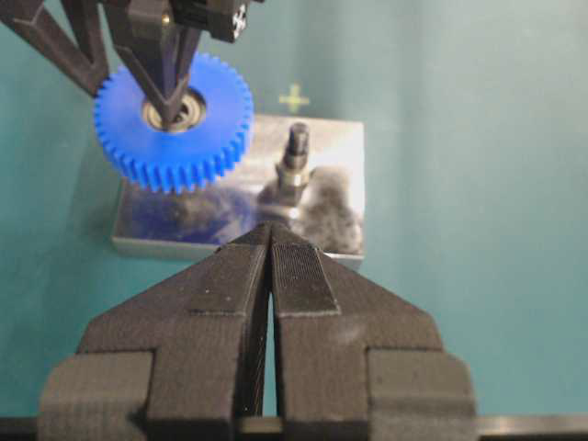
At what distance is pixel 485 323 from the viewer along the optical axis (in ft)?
1.162

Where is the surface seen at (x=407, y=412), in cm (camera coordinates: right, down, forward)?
(1.6, 2.5, 7.3)

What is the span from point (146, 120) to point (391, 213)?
0.174 meters

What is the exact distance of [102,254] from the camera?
36.3cm

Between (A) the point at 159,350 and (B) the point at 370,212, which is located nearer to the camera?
(A) the point at 159,350

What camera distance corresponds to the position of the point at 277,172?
0.352 m

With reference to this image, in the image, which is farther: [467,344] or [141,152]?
[467,344]

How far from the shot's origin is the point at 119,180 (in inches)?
15.29

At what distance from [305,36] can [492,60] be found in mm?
147

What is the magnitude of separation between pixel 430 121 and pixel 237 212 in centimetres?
16.4

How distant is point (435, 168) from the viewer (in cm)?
40.5

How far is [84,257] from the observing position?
0.362 metres

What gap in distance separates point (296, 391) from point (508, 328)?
12.26 inches

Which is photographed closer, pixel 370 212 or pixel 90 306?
pixel 90 306

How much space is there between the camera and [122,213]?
0.351m

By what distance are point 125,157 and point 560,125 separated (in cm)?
31.8

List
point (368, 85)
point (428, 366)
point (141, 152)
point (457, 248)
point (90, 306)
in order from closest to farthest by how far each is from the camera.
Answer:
1. point (428, 366)
2. point (141, 152)
3. point (90, 306)
4. point (457, 248)
5. point (368, 85)

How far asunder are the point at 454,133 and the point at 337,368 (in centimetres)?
36.8

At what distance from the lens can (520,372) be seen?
13.45 inches

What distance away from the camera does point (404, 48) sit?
455mm

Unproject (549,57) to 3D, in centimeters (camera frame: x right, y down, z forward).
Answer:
(21.0, -12.6, 45.9)

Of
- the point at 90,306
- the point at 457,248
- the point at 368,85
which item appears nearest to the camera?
the point at 90,306

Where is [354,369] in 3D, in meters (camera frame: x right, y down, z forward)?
(0.010, 0.021, 0.079)
